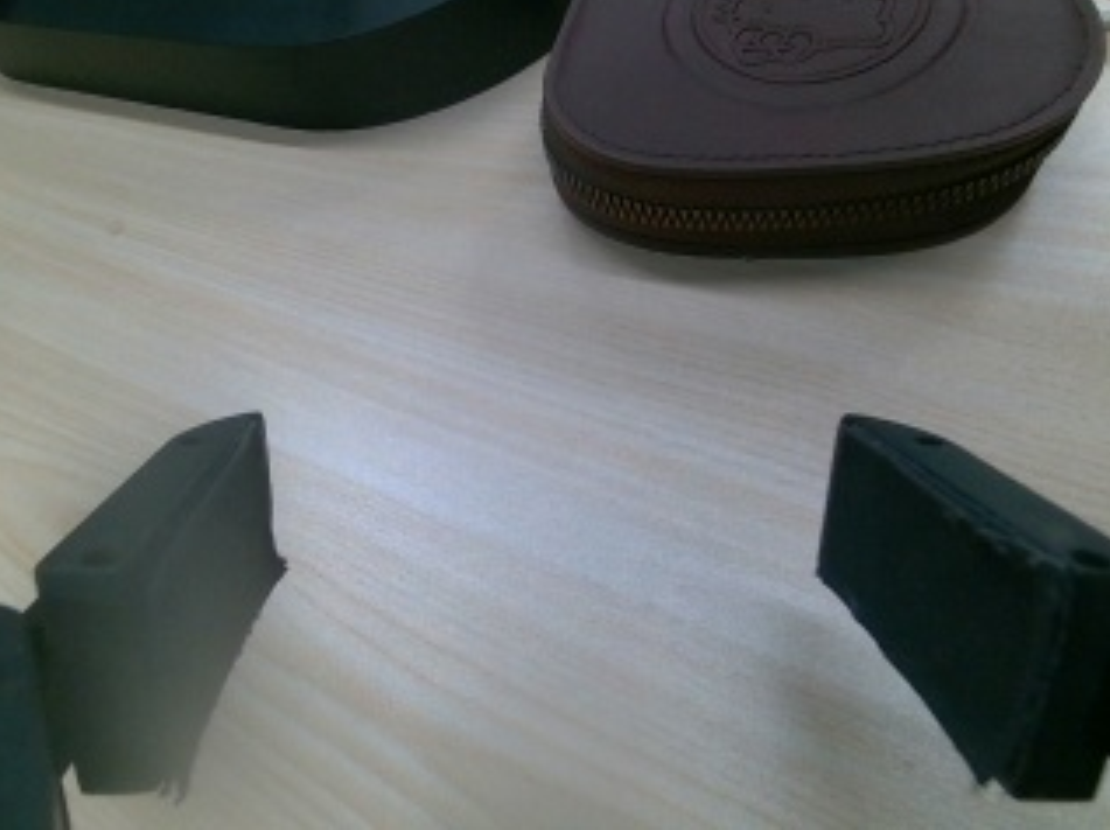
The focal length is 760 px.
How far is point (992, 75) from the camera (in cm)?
14.4
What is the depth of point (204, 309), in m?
0.204
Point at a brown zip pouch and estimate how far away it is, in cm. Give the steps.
Pixel: (821, 110)
Endpoints: (544, 122), (1069, 122)
Size in pixels = 1069 - 544 = 525 px
Actual size ~ 9.8 cm
Depth = focal length * actual size / size in pixels = 760 * 9.8 / 525 = 14.2 cm
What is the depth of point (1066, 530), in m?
0.067
